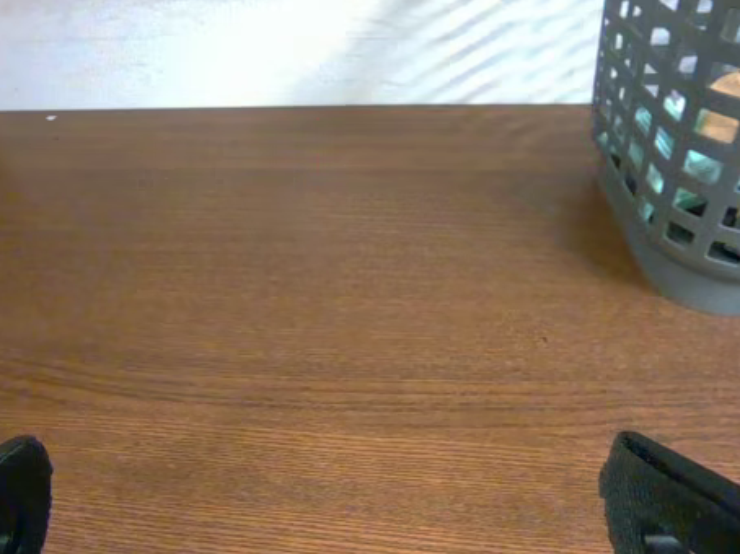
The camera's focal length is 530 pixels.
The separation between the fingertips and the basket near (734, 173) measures 0.27 metres.
